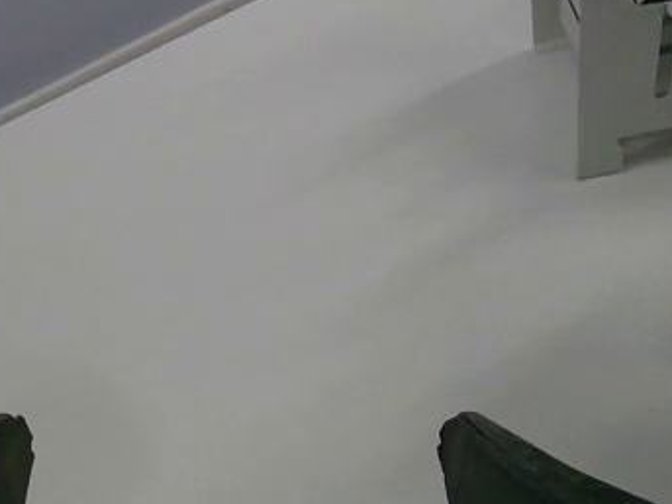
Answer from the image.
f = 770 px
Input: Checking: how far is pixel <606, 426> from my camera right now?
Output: 271 mm.
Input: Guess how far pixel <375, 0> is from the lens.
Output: 506 mm.
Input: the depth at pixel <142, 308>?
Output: 363 mm.
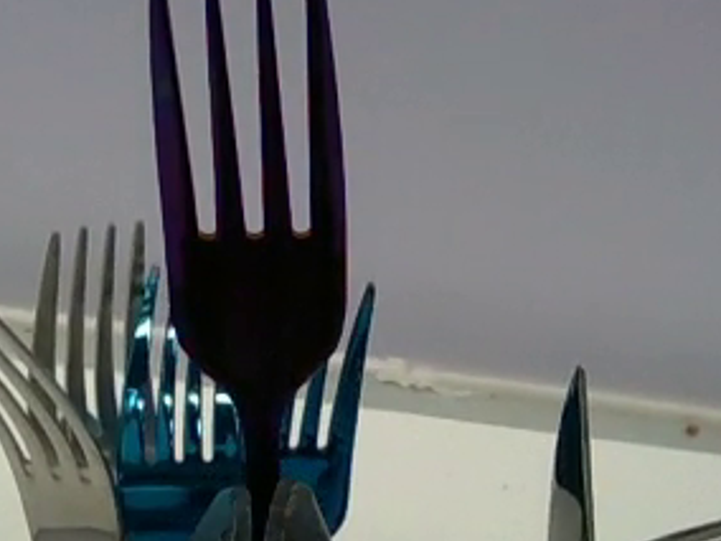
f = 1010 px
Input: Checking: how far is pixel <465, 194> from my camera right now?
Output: 437 mm.
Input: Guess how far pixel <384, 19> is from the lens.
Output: 390 mm.
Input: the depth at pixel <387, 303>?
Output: 476 mm.
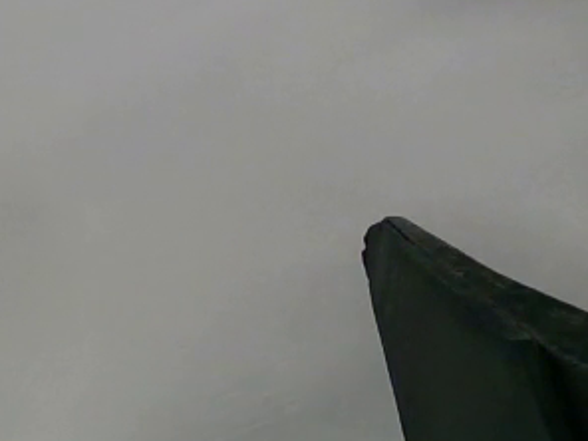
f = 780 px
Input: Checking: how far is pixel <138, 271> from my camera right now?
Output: 299 mm.
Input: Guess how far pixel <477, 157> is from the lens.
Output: 297 mm.
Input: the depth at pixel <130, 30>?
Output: 373 mm.
